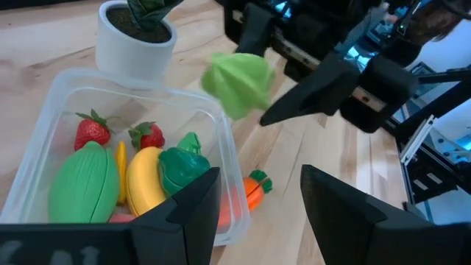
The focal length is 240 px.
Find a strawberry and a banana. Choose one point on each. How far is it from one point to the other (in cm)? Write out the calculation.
Strawberry: at (146, 135), depth ≈ 25.9 cm
Banana: at (146, 196), depth ≈ 21.5 cm
Difference in the image plane ≈ 5.8 cm
Depth difference = 25.9 - 21.5 = 4.4 cm
Distance = √(difference in the image plane² + depth difference²) = √(5.8² + 4.4²) = 7.3 cm
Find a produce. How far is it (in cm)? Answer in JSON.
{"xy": [84, 192], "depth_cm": 17.9}
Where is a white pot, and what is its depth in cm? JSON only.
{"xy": [133, 58], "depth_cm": 29.2}
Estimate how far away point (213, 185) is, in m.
0.085
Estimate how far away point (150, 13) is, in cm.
27.7
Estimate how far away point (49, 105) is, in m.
0.186
